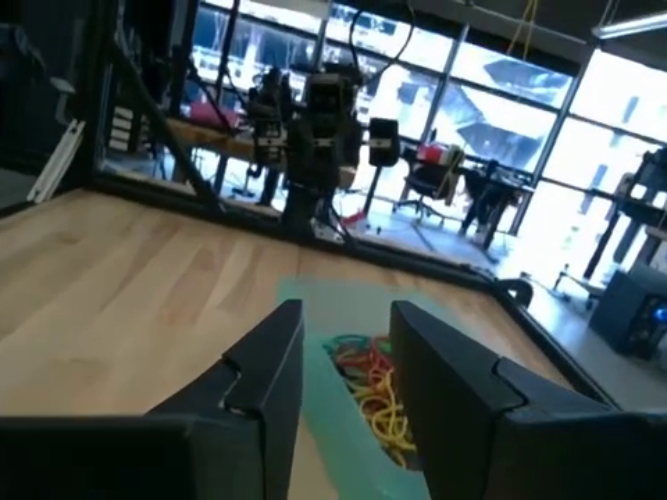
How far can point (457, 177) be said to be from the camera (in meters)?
4.33

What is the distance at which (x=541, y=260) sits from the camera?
451.4cm

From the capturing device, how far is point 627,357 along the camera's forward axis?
123.82 inches

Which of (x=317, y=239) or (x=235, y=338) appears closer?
(x=235, y=338)

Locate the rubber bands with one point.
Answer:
(367,368)

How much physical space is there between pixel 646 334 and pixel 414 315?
147.29 inches

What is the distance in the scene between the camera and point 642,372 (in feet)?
9.70

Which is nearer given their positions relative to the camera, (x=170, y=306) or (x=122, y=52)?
(x=170, y=306)

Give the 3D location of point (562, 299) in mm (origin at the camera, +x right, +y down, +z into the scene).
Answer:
(1996, 431, 4038)

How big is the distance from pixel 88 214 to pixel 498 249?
4.37 meters

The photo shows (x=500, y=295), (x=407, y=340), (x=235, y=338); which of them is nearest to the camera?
(x=407, y=340)

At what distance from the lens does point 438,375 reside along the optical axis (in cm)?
8.0

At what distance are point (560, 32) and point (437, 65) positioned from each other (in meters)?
1.12

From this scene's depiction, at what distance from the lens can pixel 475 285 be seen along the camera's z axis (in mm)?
808

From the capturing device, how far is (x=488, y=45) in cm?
432.2

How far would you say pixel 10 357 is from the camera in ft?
1.07

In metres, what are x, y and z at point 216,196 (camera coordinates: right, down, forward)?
(-0.197, -0.090, 0.752)

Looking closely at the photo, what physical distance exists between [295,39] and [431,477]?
452.9cm
